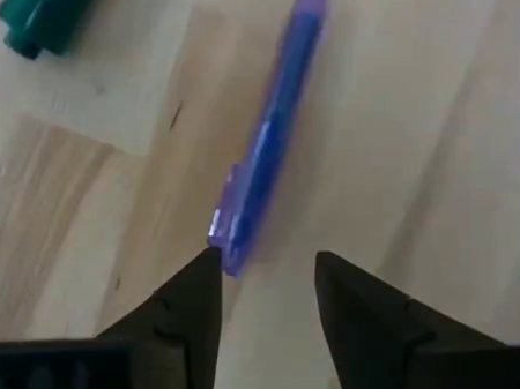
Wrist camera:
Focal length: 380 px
Which word wrongly describes where the dark green marker at x=41, y=23 is relative to the purple marker at x=265, y=146, left or right? -> Right
If the robot exchanged the positions of the purple marker at x=265, y=146 and the dark green marker at x=41, y=23, would the dark green marker at x=41, y=23 appear on the right or left of the purple marker at x=265, y=146? -> Right
